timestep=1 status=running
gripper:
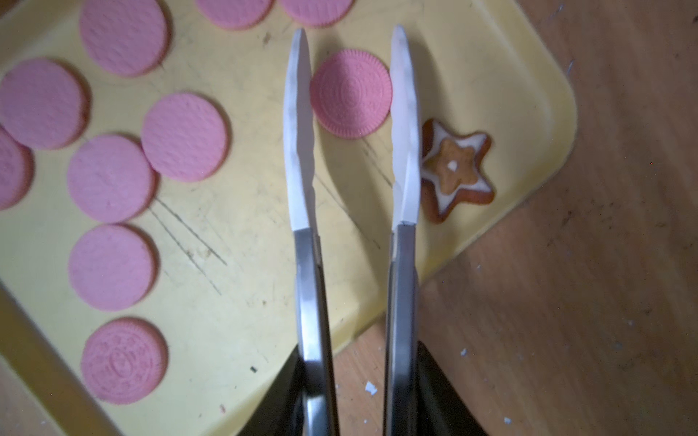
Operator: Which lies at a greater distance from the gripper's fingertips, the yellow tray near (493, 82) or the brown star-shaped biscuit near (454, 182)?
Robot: the yellow tray
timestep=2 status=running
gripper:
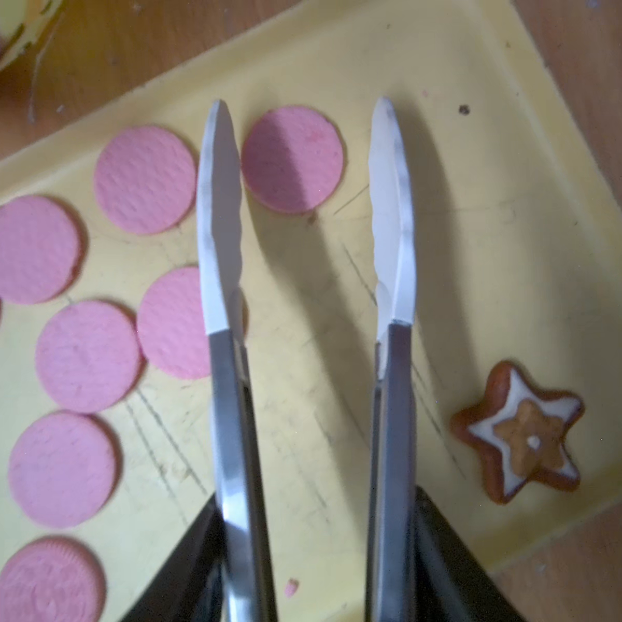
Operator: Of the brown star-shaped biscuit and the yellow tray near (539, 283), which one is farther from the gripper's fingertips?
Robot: the yellow tray
